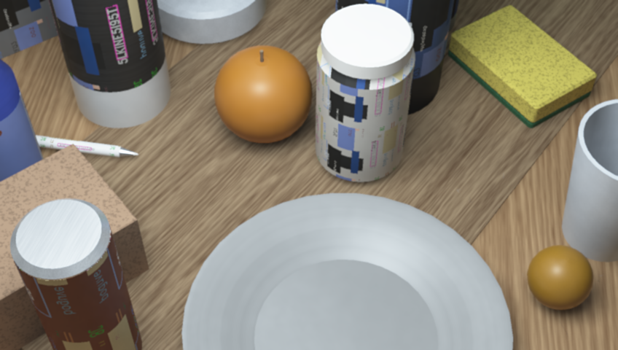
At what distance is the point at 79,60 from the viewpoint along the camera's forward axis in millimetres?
657

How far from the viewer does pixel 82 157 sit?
2.006ft

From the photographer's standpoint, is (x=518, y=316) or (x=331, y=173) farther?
(x=331, y=173)

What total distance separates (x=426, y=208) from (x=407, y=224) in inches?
1.44

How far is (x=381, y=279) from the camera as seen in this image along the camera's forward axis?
61.7 centimetres

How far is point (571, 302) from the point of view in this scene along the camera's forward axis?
0.585 m

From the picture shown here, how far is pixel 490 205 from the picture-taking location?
66.3cm

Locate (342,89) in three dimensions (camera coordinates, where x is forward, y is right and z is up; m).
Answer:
(0.598, 0.023, 0.057)

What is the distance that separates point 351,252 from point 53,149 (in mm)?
248

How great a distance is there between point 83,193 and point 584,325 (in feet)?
1.129

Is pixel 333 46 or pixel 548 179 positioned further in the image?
pixel 548 179

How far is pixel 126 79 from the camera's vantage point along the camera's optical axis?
2.199ft

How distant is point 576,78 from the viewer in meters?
0.711

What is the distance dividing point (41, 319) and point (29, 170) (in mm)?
128

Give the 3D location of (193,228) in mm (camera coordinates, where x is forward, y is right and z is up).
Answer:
(648, -83, -38)

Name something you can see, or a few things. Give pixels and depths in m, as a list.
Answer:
- jar (363, 91): 0.594 m
- sponge (521, 65): 0.719 m

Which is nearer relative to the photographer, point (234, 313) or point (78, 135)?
point (234, 313)

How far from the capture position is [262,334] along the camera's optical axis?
58.9 cm
